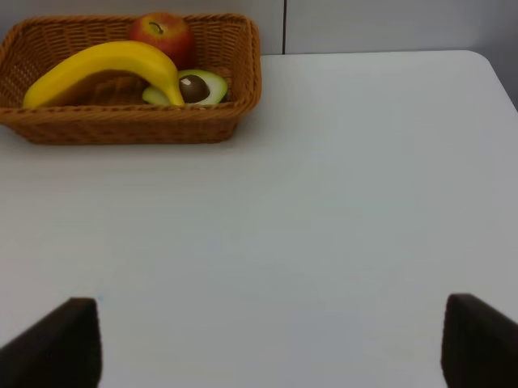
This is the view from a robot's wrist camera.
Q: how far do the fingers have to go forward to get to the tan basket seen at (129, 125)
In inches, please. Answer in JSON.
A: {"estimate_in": 14}
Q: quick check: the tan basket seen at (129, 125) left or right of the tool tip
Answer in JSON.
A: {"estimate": "left"}
